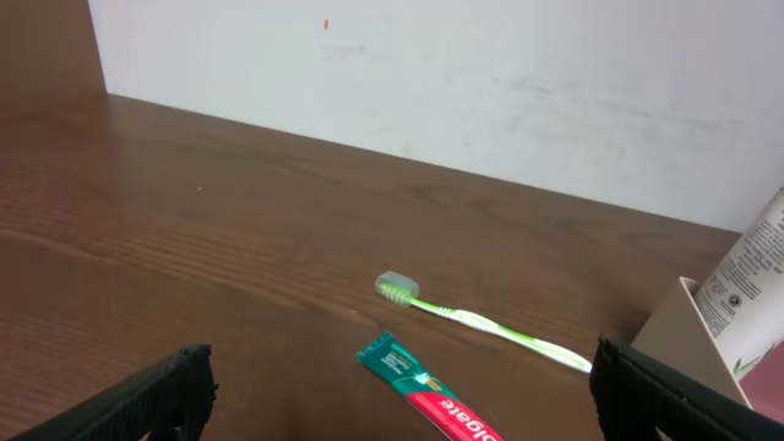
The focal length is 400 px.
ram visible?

nope

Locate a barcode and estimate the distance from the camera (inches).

There isn't a barcode in this view.

